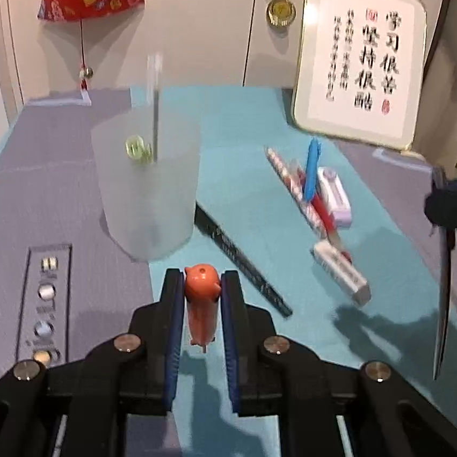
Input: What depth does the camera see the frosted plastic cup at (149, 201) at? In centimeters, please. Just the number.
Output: 21
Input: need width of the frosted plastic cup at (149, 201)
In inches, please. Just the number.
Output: 3
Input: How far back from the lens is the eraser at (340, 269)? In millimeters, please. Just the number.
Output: 245
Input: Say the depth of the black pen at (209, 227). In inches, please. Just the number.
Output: 11
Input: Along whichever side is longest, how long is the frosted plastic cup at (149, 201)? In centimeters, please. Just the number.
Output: 11
